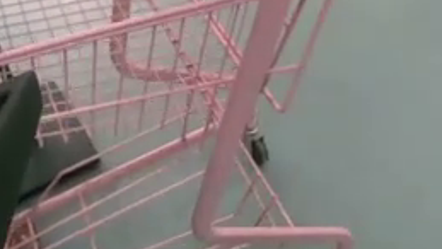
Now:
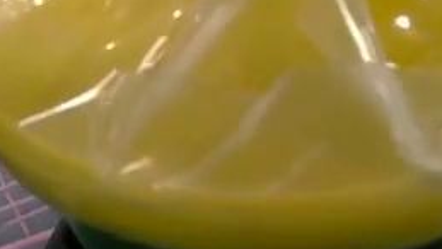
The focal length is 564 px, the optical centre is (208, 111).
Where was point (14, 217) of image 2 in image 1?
out of view
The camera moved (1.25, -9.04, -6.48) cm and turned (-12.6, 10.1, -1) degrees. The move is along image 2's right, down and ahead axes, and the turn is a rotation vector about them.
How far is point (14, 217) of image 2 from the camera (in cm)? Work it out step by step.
Match in image 1: out of view, so can't triangulate
Depth by eye ≈ 110.5 cm
